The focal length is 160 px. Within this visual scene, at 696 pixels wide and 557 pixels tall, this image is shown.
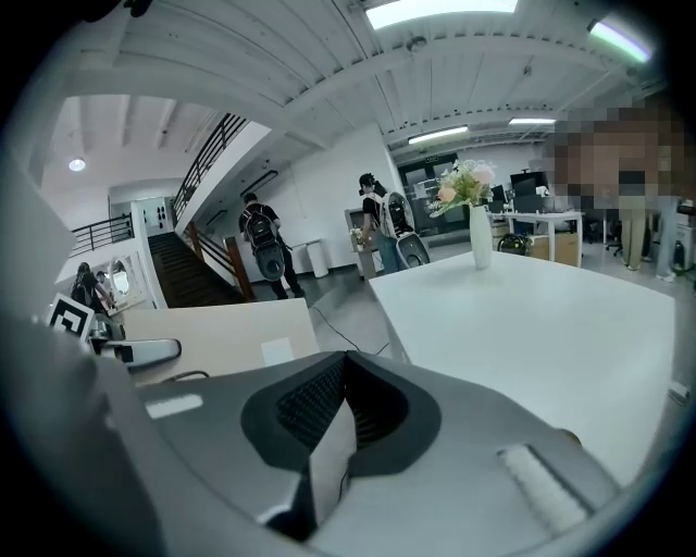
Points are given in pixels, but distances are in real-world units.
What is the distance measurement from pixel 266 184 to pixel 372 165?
2.60 metres

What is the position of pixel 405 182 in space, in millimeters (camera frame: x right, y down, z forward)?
(1703, -2693, 4452)

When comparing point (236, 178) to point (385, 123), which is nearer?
point (385, 123)

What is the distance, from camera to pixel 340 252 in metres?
3.40

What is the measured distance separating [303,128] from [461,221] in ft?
15.32

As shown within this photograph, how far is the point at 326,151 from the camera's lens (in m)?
2.80

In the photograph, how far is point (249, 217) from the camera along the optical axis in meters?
1.86

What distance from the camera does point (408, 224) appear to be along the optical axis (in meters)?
1.62

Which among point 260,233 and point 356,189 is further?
point 356,189

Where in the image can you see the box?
(216, 333)

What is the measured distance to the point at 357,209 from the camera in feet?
7.47

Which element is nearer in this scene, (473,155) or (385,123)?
(385,123)

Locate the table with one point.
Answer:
(544, 317)

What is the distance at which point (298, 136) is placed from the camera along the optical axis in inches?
91.43

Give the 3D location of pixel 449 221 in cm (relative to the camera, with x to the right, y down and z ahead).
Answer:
(303.5, -150.6, 436.5)

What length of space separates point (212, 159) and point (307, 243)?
2762 millimetres

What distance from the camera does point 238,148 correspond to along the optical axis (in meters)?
1.94

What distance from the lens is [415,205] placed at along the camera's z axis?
4541 mm

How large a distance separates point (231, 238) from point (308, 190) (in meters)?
1.83
